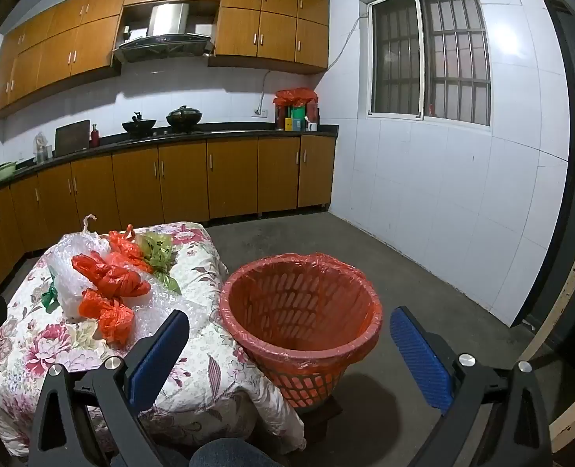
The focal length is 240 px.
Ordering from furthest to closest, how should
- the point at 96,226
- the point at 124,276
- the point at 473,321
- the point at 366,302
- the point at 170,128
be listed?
the point at 170,128 > the point at 96,226 > the point at 473,321 > the point at 366,302 > the point at 124,276

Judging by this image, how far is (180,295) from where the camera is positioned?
37.5 cm

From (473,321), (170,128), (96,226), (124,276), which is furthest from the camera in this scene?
(170,128)

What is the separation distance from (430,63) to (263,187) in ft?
5.548

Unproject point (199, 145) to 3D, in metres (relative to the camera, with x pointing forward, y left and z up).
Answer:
(1.635, 0.654, 0.660)

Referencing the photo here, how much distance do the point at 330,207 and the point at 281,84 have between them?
55.69 inches

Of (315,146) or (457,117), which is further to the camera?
(315,146)

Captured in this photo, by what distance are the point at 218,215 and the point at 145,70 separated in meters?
1.606

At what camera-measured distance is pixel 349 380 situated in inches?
28.16

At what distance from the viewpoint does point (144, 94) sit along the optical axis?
167.1cm

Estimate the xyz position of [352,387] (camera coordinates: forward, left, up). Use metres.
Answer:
(0.686, -0.222, -0.527)

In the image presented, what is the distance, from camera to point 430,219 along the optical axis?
1.354 meters

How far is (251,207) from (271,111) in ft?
3.557

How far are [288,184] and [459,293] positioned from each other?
158.4 centimetres

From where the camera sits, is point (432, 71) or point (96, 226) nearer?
point (432, 71)

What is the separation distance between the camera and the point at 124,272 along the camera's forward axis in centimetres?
30.9

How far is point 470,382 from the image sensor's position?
4.7 cm

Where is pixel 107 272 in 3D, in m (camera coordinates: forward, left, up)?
(0.288, 0.273, -0.057)

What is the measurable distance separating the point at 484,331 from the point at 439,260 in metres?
0.572

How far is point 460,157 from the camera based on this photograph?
3.531ft

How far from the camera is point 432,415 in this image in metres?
0.525

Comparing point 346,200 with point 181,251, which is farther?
point 346,200

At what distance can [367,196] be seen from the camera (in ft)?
6.130
